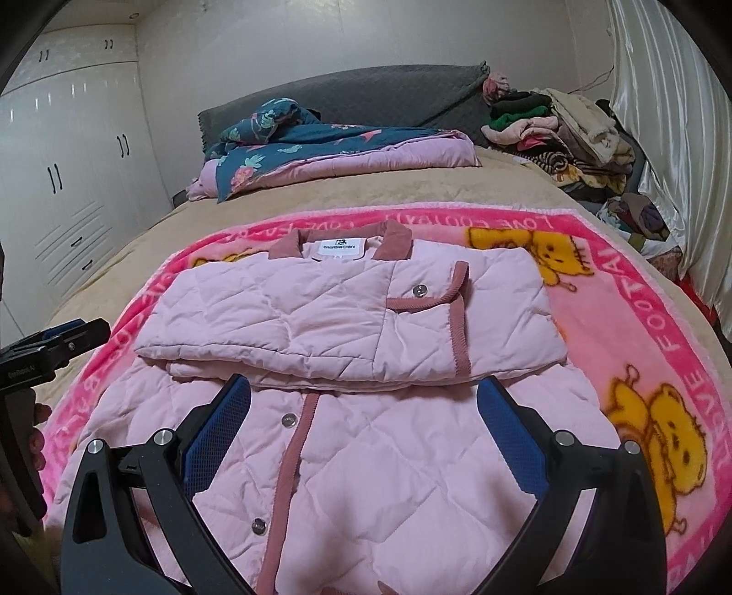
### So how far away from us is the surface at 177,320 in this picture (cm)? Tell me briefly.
Its depth is about 28.8cm.

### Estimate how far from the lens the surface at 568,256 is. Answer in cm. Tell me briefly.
Maybe 39.1cm.

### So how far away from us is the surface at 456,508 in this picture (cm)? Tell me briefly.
The surface at 456,508 sits about 13.9cm away.

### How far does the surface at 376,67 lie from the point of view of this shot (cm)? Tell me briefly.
It's 147.6cm away.

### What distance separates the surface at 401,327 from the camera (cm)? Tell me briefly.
I'd estimate 24.3cm.

